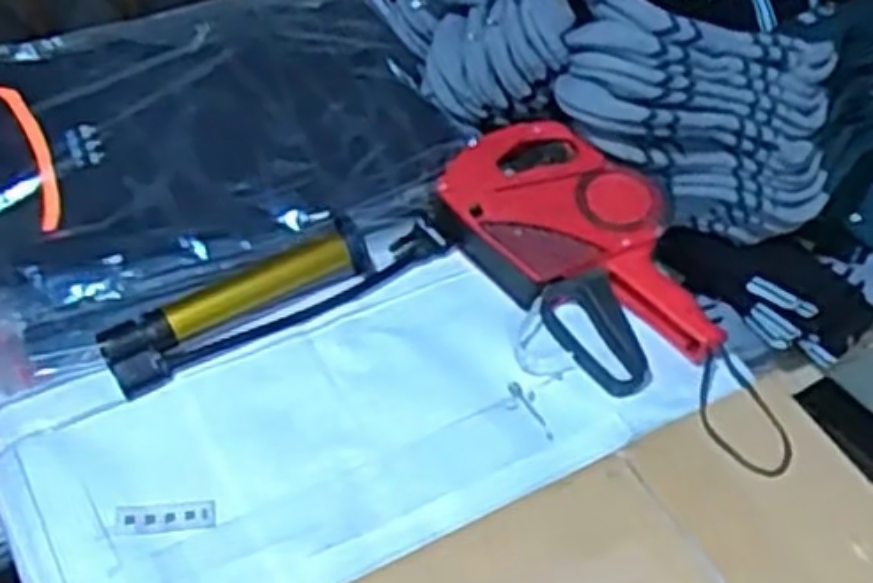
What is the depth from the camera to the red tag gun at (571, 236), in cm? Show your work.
Edges: (447, 162), (723, 340)
Actual size parallel to the image plane ≈ 23.6 cm
Size in pixels = √((723 - 447)² + (340 - 162)²) = 328 px
Focal length ≈ 1140 px
Depth = focal length × actual size / size in pixels = 1140 × 23.6 / 328 = 82.0 cm
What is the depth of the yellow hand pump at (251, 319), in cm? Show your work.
Edges: (109, 370), (434, 223)
Actual size parallel to the image plane ≈ 24.8 cm
Size in pixels = √((434 - 109)² + (370 - 223)²) = 357 px
Depth = focal length × actual size / size in pixels = 1140 × 24.8 / 357 = 79.2 cm
